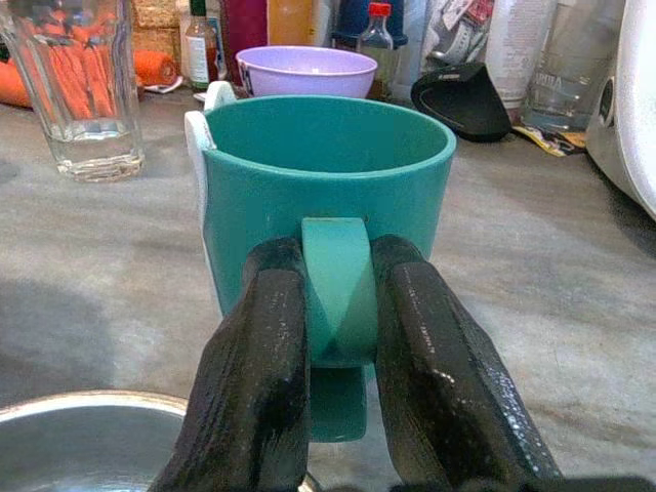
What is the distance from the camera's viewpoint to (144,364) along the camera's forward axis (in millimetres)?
167

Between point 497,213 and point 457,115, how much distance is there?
166mm

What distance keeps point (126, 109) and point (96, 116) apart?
0.021 metres

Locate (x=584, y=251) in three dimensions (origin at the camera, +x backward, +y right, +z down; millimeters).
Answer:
(-257, 161, 8)

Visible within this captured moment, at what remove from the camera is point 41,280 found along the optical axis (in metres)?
0.208

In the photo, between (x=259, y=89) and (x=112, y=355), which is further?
(x=259, y=89)

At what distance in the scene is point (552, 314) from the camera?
20.7 cm

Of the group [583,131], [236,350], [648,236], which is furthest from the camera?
[583,131]

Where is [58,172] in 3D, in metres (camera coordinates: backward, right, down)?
(-0.315, -0.204, -0.051)

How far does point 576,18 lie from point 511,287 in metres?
0.343

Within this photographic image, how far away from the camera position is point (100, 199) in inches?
11.15

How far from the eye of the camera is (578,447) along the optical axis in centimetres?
14.7

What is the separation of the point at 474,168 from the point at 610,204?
106 millimetres

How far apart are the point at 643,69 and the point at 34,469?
0.337m

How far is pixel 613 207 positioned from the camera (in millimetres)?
310

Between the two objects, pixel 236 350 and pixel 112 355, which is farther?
pixel 112 355

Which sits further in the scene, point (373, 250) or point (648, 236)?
point (648, 236)

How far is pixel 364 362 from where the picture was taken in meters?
0.085

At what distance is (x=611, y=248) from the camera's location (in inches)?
10.27

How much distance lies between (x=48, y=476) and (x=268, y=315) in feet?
0.321

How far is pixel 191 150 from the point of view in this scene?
0.397 feet

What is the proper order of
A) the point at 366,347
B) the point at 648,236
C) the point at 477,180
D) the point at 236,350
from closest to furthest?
the point at 236,350, the point at 366,347, the point at 648,236, the point at 477,180

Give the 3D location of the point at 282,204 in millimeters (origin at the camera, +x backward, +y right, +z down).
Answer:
(-101, -11, -8)
